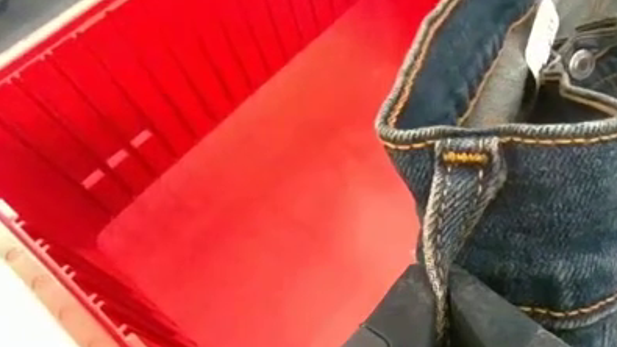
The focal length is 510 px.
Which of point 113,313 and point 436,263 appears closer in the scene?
point 436,263

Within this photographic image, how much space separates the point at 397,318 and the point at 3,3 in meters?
2.882

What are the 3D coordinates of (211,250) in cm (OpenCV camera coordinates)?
(-9.9, 8.2, 54.9)

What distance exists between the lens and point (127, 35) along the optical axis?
0.511m

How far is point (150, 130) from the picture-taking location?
579mm

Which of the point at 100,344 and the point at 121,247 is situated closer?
the point at 100,344

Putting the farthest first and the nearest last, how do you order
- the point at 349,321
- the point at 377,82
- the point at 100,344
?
the point at 377,82 → the point at 349,321 → the point at 100,344

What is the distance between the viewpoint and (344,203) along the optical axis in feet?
1.778

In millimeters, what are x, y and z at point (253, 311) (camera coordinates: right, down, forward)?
(-51, 135, 498)

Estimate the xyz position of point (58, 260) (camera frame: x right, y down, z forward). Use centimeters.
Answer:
(-15.9, 5.7, 35.1)

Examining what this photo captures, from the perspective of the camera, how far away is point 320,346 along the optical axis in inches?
18.20

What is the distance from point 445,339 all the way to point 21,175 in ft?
1.617

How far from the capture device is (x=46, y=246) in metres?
0.358

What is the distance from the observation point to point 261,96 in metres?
0.657

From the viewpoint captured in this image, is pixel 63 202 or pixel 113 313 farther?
pixel 63 202

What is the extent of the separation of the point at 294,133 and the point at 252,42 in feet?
0.385

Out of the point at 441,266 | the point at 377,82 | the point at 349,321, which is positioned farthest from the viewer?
the point at 377,82

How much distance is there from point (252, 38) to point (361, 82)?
0.138 metres

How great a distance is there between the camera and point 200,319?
50.8 cm

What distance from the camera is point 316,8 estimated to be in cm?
67.0

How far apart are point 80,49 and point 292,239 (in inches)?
10.22

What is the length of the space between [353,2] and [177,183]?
0.343 meters

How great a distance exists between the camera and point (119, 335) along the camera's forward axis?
29.7 centimetres
